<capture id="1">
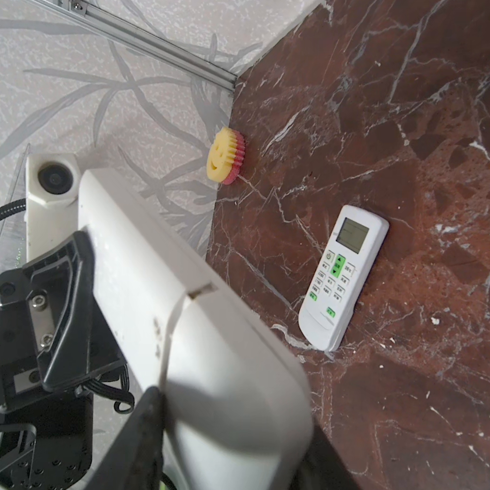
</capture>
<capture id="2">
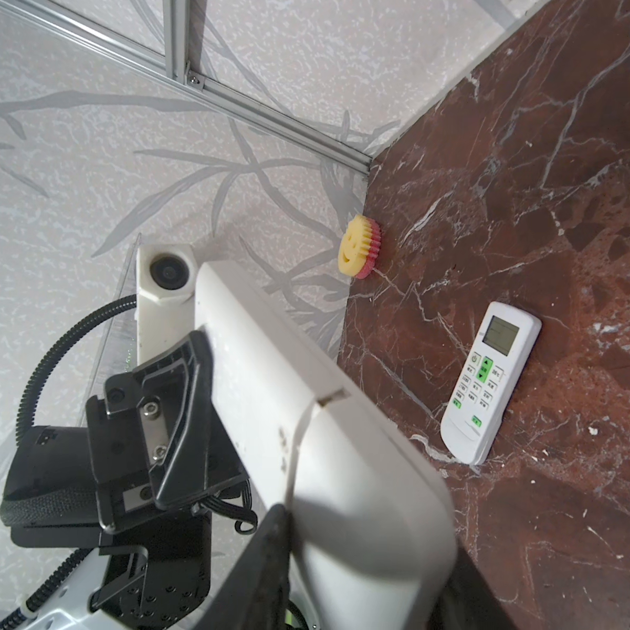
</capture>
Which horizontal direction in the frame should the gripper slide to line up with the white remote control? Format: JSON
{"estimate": "right"}
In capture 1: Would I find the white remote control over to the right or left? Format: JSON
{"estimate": "right"}
